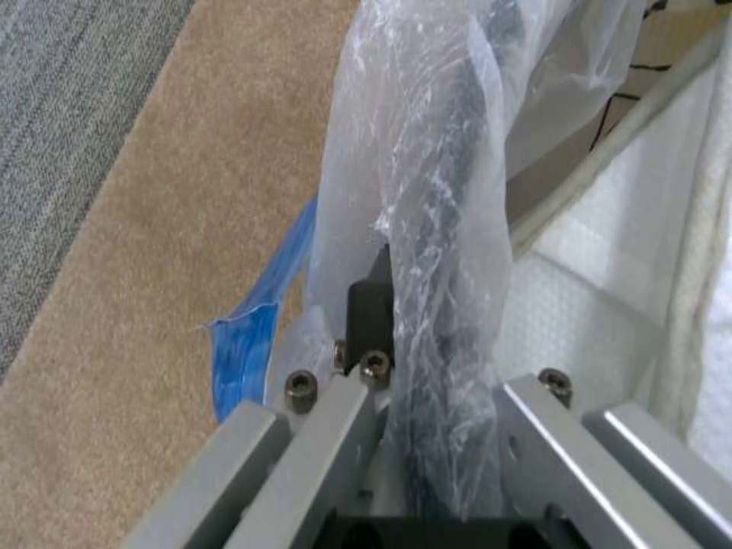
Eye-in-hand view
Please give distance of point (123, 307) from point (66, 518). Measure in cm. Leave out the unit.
15.4
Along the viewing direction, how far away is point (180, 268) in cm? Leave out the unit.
38.9
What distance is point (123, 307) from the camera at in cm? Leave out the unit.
38.1
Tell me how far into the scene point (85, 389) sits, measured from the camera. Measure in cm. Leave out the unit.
36.7
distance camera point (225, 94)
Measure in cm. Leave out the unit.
42.1
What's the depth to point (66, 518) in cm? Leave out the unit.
34.7
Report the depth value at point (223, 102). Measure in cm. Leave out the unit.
42.0
